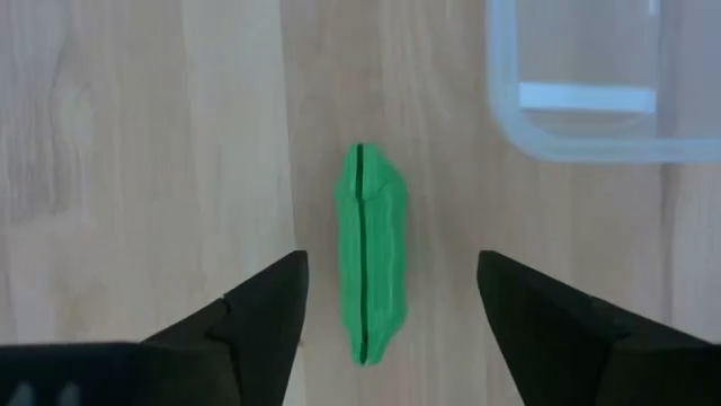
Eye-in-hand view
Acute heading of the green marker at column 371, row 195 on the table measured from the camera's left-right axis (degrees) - 90 degrees
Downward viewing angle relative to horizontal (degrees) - 88 degrees
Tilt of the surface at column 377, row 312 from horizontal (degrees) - 5 degrees
